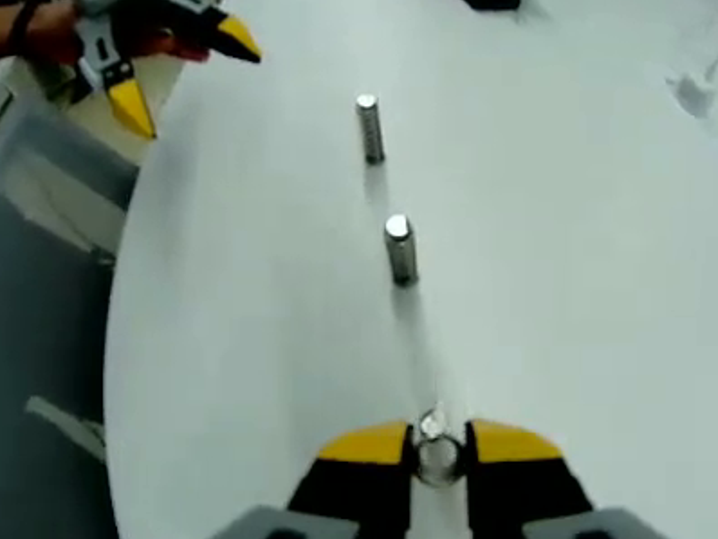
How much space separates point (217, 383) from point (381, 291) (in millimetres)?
122

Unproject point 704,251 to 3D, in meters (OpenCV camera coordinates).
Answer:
(0.256, -0.009, 0.197)

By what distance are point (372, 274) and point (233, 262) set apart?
10.2cm

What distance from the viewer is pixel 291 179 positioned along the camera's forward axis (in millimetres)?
287

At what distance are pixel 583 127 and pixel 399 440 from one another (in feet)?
0.99

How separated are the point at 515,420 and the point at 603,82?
1.113 feet

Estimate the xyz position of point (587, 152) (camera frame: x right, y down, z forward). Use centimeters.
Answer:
(18.1, -9.5, 25.5)

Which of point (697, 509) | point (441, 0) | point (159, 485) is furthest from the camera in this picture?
point (441, 0)

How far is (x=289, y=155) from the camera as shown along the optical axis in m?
0.30

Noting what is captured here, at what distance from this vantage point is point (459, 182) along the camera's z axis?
260 mm

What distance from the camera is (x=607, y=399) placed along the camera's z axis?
0.17 metres

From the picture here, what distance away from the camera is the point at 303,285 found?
24.3 centimetres

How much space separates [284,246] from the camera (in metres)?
0.26

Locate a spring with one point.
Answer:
[432,429]

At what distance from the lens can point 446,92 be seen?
30.9cm

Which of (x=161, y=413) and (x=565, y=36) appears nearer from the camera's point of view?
(x=161, y=413)

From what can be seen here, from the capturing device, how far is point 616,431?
16.6 centimetres

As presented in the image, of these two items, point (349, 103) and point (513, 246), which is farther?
point (349, 103)
